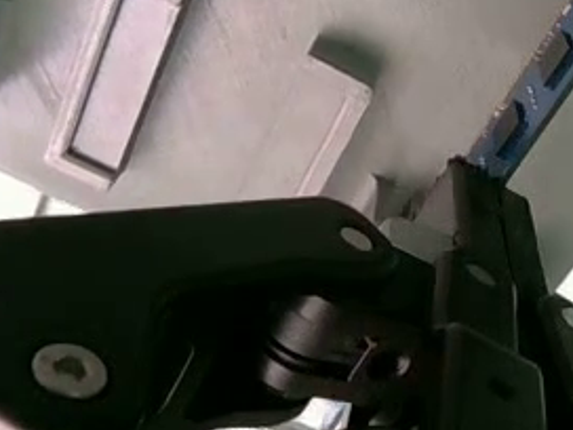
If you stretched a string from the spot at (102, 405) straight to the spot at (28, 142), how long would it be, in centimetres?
~17.2 cm

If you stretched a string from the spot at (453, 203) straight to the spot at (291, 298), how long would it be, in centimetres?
~4.7 cm

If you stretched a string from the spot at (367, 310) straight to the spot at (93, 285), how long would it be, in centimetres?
~3.6 cm

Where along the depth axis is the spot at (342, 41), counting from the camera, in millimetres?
~204 mm

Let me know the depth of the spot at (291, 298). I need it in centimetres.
~10.5 cm

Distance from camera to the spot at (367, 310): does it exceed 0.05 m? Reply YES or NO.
YES

